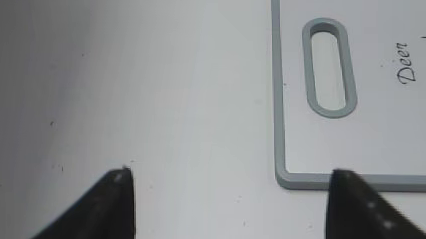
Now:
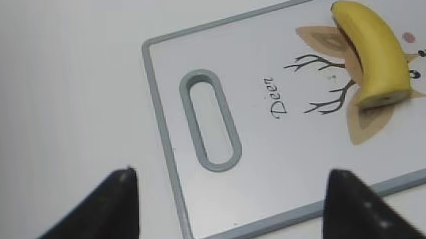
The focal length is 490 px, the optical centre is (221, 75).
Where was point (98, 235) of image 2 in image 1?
on the gripper
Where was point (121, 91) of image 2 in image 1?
[242, 20]
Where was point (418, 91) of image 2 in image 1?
out of view
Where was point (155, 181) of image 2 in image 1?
[257, 109]
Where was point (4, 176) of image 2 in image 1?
[114, 66]
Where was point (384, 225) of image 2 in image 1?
on the gripper
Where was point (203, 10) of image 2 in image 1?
out of view
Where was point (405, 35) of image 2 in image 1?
out of view
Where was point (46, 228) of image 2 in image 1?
[141, 121]
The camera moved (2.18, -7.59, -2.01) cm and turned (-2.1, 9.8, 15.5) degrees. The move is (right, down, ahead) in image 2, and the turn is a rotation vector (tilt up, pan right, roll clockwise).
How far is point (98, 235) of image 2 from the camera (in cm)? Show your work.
In image 1: it moves with the camera, so can't triangulate
Depth ≈ 8.9 cm
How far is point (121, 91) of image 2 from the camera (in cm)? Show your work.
In image 1: (242, 20)
Lens distortion: small
With the camera's turn undone = (242, 20) rotated by (2.1, -9.8, -15.5) degrees = (141, 9)
Parallax in y = 9 − 91 = -82 px
Pixels from centre = 9 − 75 = -66 px
Depth = (focal length × move down − pixels from centre × move ahead) / parallax = (490 × (-7.59) − (-66) × (-2.01)) / (-82) = (-3719.1 − 132.66) / (-82) = -3851.76 / (-82) = 47.0 cm
